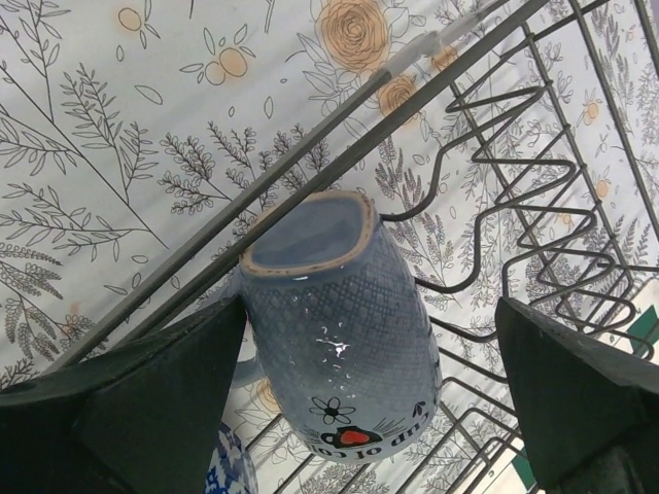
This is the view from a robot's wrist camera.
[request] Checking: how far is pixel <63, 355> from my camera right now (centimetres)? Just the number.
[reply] 19.4
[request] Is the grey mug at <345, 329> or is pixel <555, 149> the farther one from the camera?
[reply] pixel <555, 149>
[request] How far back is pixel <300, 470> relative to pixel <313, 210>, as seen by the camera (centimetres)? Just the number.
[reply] 9.4
